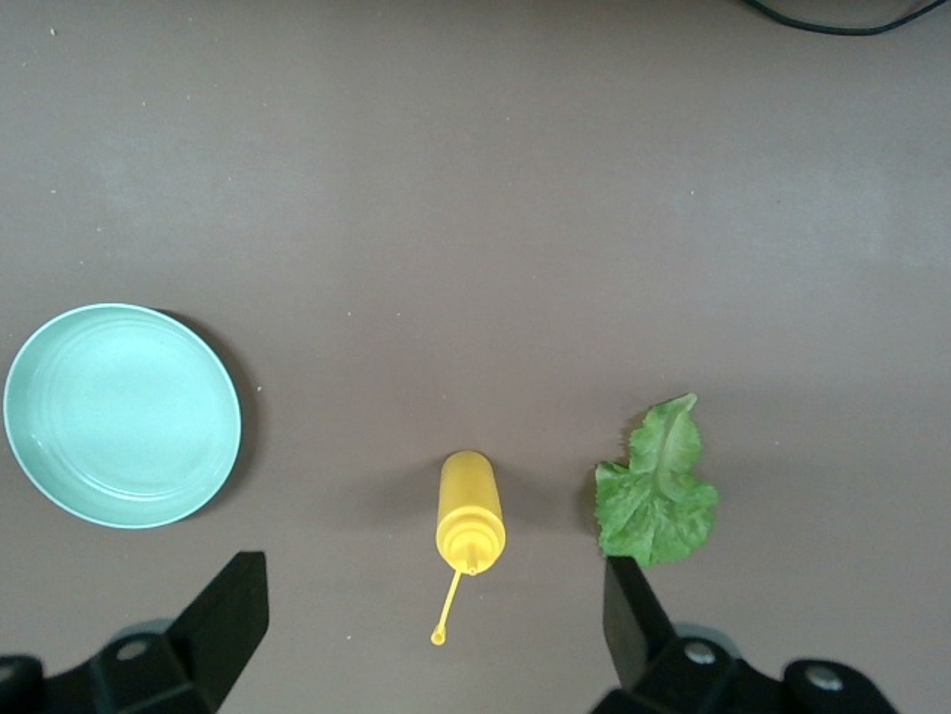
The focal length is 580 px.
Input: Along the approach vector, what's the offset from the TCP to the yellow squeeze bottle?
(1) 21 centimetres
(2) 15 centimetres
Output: (1)
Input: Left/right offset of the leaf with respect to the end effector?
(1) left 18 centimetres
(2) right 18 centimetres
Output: (2)
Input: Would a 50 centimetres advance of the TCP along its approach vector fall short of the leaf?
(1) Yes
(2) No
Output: (2)
